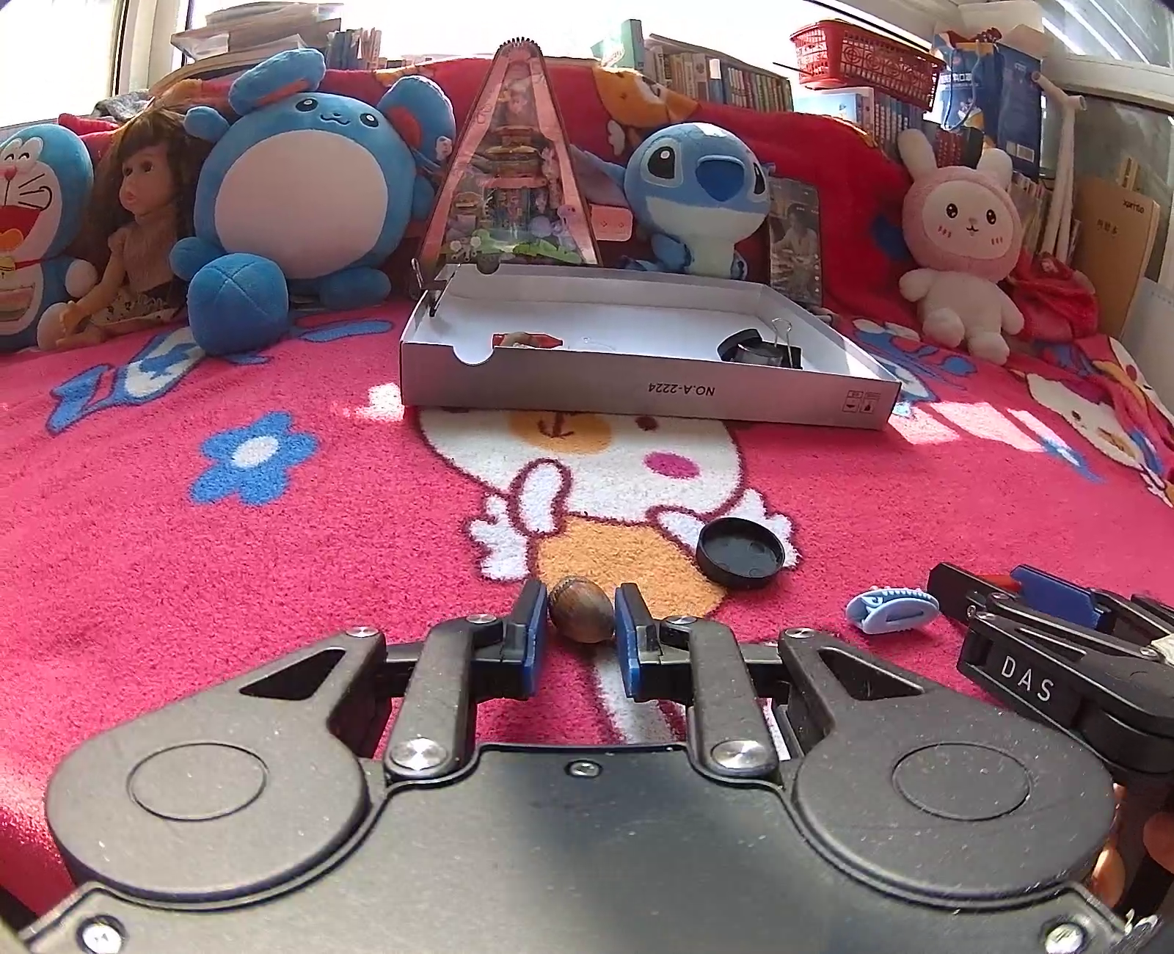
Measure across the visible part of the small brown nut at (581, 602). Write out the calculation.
Actual size ≈ 2.0 cm
Endpoints: (581, 577), (581, 643)
Apparent size = 643 - 577 = 66 px
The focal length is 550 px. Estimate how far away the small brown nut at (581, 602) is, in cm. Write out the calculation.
Depth = focal length · actual size / apparent size = 550 · 2.0 / 66 = 16.7 cm
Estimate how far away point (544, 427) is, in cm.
27.5
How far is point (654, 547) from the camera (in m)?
0.204
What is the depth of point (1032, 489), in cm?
27.2
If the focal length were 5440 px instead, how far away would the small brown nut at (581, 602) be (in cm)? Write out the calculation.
Depth = focal length · actual size / apparent size = 5440 · 2.0 / 66 = 164.8 cm
